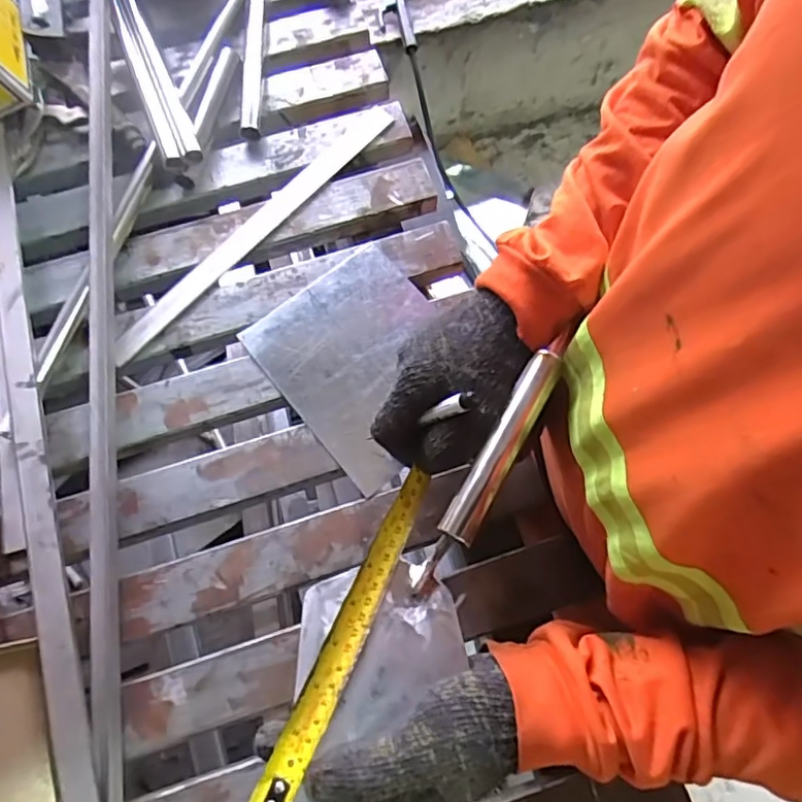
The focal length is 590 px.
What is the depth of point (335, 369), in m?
0.509
